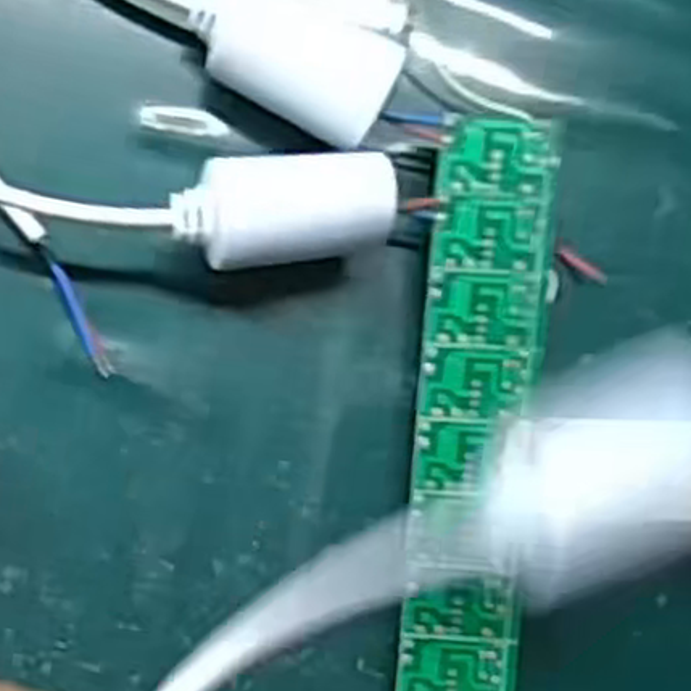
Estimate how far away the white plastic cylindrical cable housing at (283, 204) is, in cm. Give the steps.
Edges: (172, 221), (397, 193)
True span ≈ 5.6 cm
Span in pixels = √((397 - 172)² + (221 - 193)²) = 227 px
Focal length ≈ 1180 px
Distance from the camera = focal length × true span / span in pixels = 1180 × 5.6 / 227 = 29.1 cm
